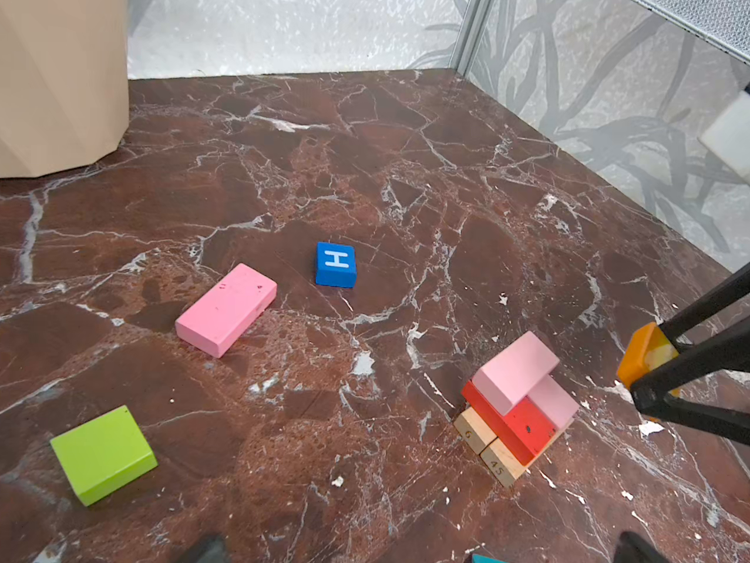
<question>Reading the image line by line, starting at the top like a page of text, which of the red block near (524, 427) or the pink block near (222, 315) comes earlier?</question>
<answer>The pink block.</answer>
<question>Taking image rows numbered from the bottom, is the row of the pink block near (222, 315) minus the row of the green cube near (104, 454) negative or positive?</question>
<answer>Positive.</answer>
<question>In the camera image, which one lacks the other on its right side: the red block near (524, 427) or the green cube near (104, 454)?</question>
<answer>The red block.</answer>
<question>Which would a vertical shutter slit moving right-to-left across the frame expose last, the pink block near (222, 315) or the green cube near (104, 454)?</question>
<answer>The green cube.</answer>
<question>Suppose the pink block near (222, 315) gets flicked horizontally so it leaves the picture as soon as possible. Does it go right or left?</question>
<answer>Left.</answer>
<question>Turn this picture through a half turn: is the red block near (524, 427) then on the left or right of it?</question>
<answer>Left.</answer>
